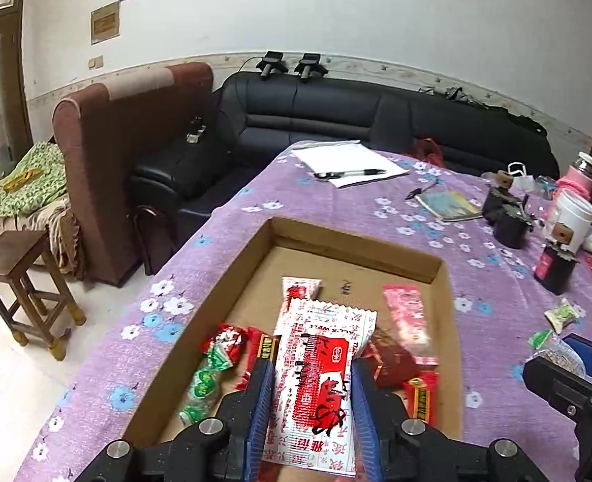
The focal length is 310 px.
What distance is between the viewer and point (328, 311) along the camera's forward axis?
133 millimetres

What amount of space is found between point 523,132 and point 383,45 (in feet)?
2.761

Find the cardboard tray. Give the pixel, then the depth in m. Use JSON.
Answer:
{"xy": [355, 252], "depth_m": 0.341}

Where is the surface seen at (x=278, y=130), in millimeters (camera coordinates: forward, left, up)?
(1461, 89, 541)

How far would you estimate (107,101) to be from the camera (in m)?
0.948

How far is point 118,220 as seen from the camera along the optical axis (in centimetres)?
121.3

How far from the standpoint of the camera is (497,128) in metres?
1.250

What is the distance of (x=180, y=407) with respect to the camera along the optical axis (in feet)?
0.645

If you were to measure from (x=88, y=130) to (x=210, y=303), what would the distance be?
1069 millimetres

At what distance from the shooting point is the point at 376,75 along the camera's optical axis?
57.81 inches

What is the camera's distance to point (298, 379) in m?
0.109

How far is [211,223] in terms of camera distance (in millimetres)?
398

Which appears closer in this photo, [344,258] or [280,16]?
[344,258]

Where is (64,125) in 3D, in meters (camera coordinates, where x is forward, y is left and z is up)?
(0.878, 0.865, 0.469)

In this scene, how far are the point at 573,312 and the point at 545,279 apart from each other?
0.068 m

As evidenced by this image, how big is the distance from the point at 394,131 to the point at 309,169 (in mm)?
953

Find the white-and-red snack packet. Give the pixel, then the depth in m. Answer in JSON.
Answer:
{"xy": [317, 382], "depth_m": 0.107}

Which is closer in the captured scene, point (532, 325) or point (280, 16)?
point (532, 325)

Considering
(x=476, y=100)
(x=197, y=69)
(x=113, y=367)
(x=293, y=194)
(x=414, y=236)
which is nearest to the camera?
(x=113, y=367)
